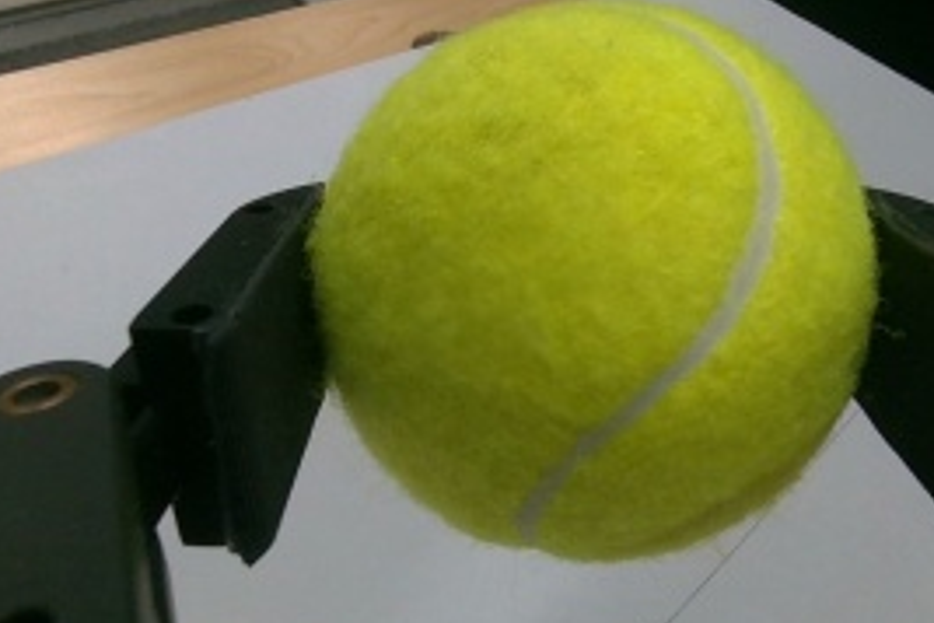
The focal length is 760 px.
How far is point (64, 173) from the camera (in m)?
0.312
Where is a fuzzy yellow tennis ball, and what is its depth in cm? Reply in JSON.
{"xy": [592, 246], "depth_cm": 7.5}
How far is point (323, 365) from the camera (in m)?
0.101
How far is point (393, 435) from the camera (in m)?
0.089
